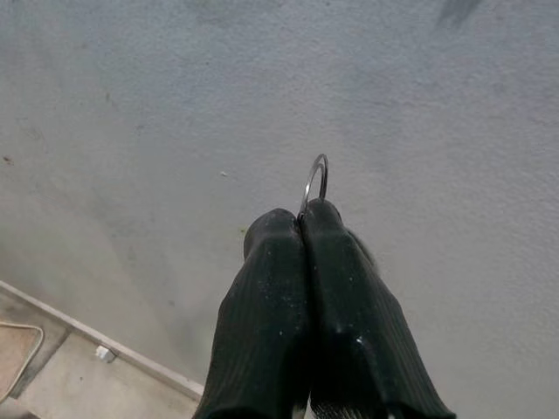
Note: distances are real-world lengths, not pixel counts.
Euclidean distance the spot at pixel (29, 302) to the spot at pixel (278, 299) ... 134.9 cm
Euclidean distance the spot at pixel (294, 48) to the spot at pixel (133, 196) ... 22.6 cm
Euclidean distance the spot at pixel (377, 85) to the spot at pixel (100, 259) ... 44.9 cm
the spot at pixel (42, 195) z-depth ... 43.7 cm
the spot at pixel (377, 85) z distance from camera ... 17.0 cm
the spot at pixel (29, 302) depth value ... 112.0 cm
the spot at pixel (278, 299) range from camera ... 6.0 cm
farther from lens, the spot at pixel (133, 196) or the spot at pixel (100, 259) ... The spot at pixel (100, 259)
